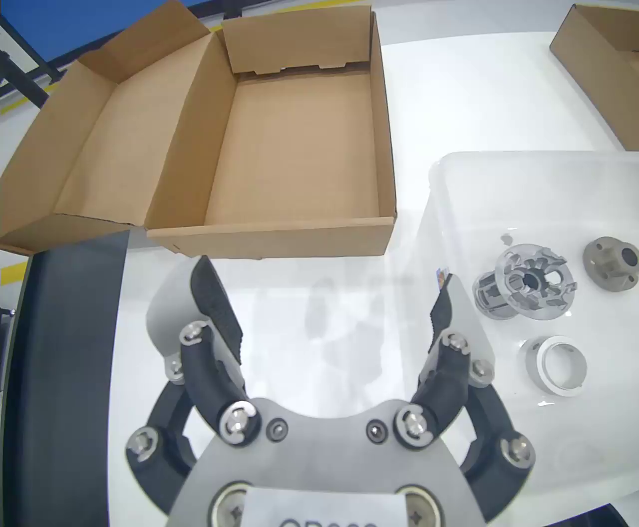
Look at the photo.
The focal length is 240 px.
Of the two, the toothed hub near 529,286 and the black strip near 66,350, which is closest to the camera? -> The nearer one is the toothed hub.
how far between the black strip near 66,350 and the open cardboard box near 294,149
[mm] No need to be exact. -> About 378 mm, straight-line.
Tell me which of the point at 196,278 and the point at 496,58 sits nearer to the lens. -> the point at 196,278
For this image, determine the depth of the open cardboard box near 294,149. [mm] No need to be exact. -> The depth is 299 mm.
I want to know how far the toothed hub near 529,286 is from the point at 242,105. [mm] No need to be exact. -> 400 mm
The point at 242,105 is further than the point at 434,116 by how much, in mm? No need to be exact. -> It's 52 mm deeper.
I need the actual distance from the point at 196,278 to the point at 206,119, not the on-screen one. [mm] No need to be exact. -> Just about 290 mm.
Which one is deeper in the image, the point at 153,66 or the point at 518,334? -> The point at 153,66, I'd say.
